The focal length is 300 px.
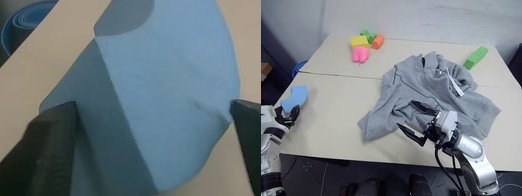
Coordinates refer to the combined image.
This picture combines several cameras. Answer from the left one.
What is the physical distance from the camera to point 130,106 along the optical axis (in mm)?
85

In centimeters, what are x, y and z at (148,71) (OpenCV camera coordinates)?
(0.5, -0.8, 9.2)

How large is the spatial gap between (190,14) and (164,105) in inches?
1.97

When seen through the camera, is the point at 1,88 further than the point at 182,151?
Yes

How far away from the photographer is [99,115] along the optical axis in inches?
3.56

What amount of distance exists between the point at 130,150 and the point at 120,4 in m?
0.079

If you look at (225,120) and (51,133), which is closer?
(51,133)

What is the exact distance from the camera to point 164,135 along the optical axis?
8.7 cm

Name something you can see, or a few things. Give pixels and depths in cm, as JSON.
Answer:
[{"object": "blue foam", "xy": [156, 111], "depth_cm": 8.8}]

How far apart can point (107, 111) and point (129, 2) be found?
6.4 centimetres

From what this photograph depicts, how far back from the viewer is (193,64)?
0.344ft

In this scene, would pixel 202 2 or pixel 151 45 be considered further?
pixel 202 2

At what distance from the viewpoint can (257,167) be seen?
3.30 inches

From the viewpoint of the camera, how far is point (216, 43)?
12.0 cm

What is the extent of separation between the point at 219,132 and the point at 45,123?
56 millimetres

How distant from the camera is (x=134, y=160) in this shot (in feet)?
0.275

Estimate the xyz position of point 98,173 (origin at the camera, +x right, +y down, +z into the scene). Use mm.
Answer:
(-10, 23, 94)

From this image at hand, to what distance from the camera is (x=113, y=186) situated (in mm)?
90
